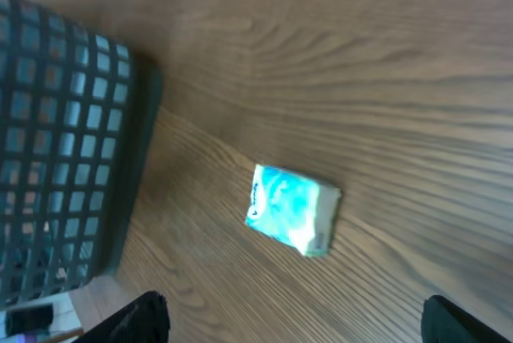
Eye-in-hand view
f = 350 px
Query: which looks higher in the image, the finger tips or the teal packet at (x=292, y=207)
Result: the teal packet at (x=292, y=207)
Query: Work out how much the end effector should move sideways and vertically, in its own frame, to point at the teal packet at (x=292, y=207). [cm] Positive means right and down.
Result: [-0.8, 4.4]
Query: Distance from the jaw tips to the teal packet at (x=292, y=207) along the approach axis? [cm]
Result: 14.2
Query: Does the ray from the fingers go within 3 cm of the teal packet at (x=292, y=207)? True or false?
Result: false
